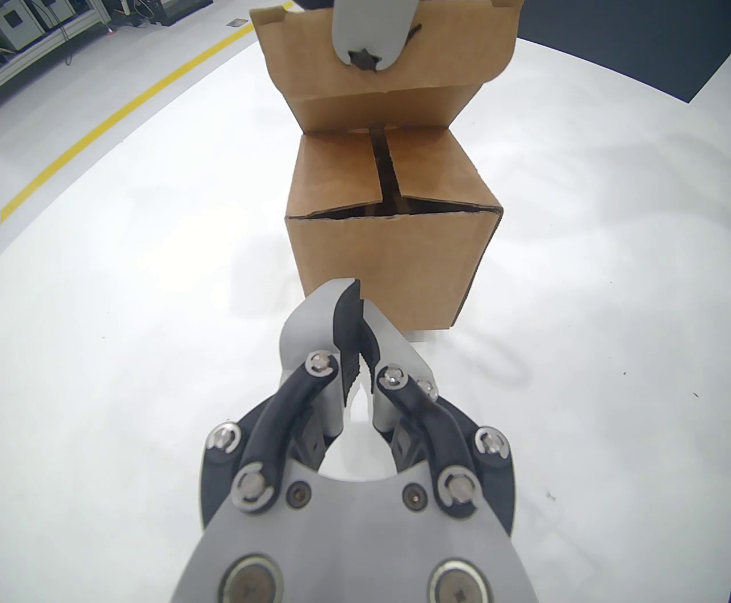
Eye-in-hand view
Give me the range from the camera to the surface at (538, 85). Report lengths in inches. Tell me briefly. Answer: 11.5 inches or so.
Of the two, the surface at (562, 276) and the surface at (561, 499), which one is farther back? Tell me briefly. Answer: The surface at (562, 276) is more distant.
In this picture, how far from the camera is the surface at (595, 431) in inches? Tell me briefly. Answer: Close to 5.9 inches.
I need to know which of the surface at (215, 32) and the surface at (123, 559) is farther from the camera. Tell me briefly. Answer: The surface at (215, 32) is further.
